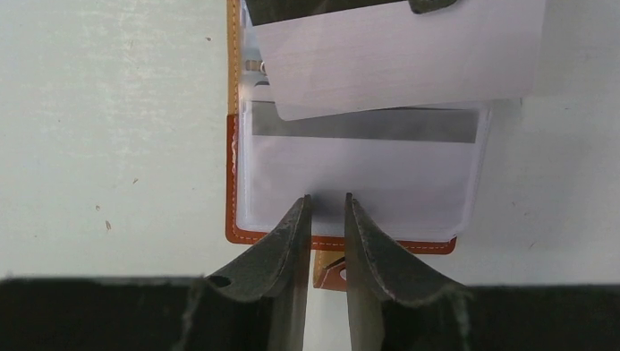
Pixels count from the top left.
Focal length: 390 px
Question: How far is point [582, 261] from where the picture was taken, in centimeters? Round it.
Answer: 19

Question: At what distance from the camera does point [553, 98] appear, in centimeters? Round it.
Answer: 16

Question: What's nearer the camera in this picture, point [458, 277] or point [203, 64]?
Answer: point [203, 64]

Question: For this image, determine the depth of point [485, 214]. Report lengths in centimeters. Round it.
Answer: 18

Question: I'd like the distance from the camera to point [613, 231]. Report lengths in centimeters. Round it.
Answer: 18

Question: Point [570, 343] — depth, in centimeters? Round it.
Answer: 3

